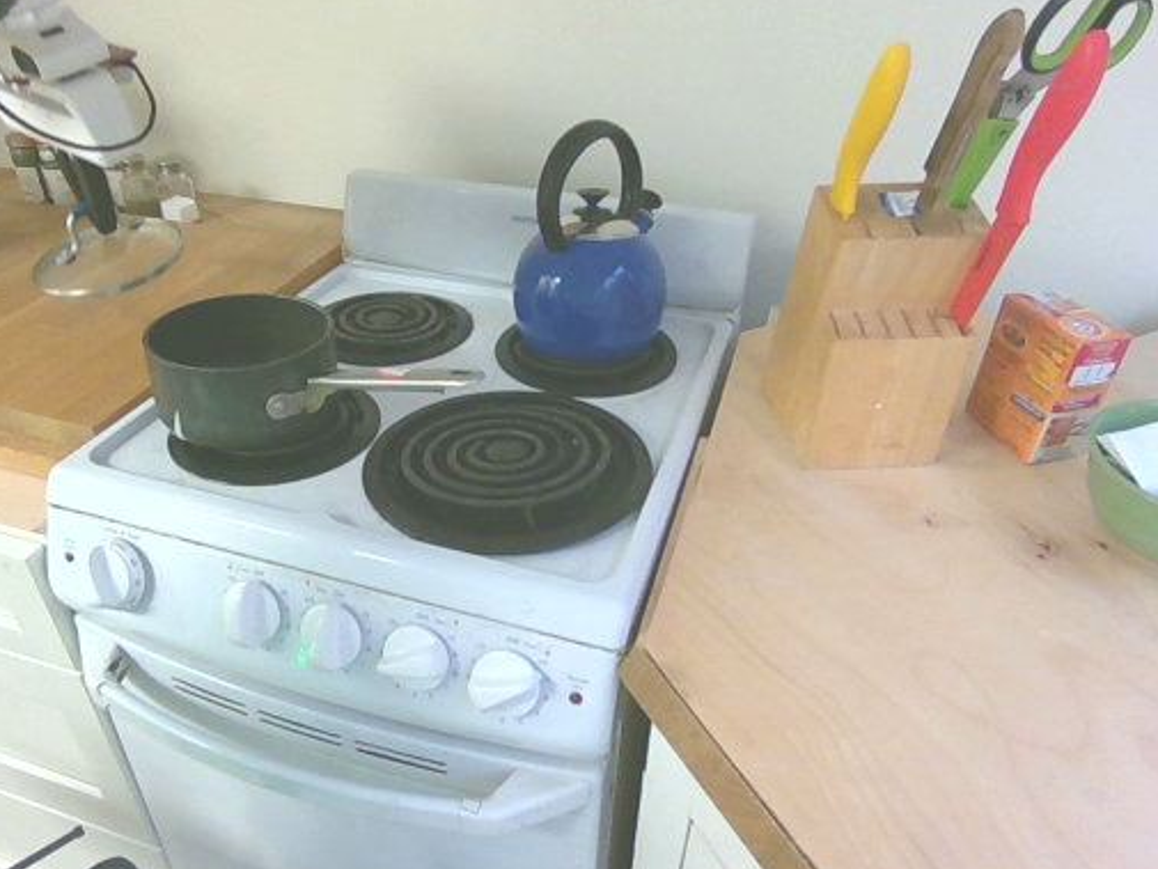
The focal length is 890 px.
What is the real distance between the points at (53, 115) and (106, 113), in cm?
6.8
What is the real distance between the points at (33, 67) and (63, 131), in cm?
7.6
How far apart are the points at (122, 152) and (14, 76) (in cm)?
11.1
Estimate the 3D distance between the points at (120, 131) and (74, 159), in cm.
9.0
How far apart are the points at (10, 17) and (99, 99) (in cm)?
8.9
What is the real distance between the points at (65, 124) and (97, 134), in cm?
4.9
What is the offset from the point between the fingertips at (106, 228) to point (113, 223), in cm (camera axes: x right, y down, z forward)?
1.0, -0.3, -0.6
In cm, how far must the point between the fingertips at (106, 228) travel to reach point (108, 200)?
3.5
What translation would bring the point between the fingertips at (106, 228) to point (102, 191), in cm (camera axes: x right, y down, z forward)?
1.1, -2.8, -3.5
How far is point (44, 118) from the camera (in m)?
0.818
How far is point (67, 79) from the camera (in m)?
0.753
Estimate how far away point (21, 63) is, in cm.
74.7
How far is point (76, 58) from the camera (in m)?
0.745
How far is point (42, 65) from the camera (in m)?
0.731
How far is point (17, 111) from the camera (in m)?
0.851
